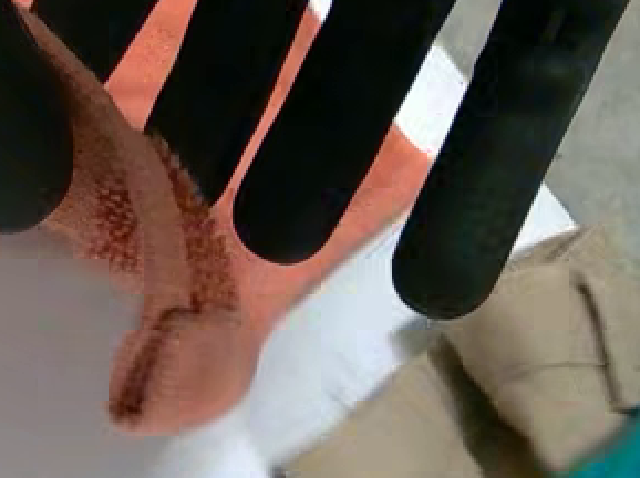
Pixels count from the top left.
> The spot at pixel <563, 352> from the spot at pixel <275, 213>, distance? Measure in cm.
Around 19.9 centimeters.
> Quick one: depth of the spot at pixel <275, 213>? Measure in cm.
Around 13.2 centimeters.
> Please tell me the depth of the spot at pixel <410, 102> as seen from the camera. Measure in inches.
21.0 inches or so.
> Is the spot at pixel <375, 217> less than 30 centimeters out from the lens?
Nope.
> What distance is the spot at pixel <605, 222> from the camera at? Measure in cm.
65.0 centimeters, roughly.
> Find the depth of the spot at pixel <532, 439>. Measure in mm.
The camera is 297 millimeters from the spot at pixel <532, 439>.
